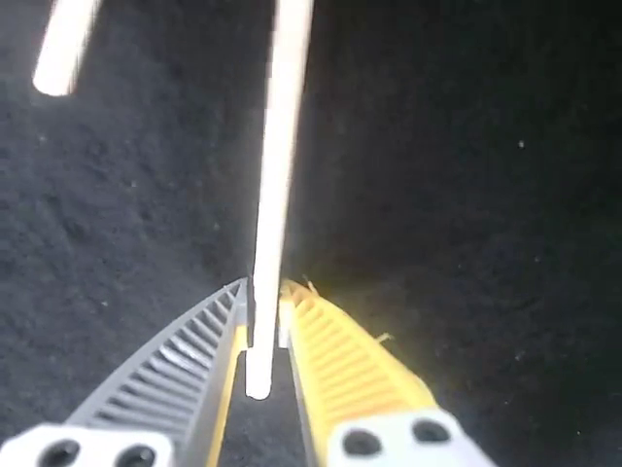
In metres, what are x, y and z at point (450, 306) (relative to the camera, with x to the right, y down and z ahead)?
(0.043, 0.023, 0.127)

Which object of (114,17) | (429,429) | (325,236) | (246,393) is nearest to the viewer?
(429,429)

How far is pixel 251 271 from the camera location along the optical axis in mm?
119

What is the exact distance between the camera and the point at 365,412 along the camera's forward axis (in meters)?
0.08

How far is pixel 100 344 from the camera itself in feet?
0.43

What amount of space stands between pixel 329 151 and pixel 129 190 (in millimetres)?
52

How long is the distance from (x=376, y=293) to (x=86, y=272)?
0.08 metres

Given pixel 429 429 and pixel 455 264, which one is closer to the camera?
pixel 429 429

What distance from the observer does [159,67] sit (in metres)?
0.10

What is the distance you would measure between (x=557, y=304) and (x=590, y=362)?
25 millimetres

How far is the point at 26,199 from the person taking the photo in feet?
0.38

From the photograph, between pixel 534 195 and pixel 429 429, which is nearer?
pixel 429 429

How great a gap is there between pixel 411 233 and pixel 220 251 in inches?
2.04

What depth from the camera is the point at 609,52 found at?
10.1cm

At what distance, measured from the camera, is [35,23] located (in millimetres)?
99

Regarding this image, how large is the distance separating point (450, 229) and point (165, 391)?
79mm

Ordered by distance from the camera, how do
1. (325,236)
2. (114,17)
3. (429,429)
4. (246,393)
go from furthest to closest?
(246,393)
(325,236)
(114,17)
(429,429)

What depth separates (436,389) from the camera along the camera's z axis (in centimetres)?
13.8

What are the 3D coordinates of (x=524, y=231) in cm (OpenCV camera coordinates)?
(5.9, 0.1, 11.8)

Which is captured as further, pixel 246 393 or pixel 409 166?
pixel 246 393

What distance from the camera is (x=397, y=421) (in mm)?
77

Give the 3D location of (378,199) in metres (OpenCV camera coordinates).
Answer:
(0.020, -0.007, 0.114)

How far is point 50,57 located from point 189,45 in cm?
3.1
